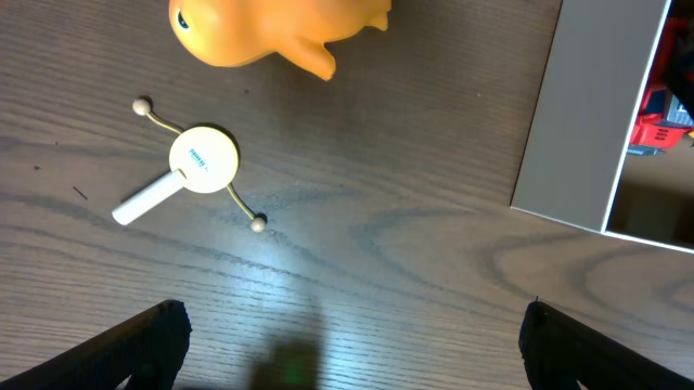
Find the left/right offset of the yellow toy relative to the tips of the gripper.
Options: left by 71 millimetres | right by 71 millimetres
left by 71 millimetres

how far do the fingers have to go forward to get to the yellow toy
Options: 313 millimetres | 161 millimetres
161 millimetres

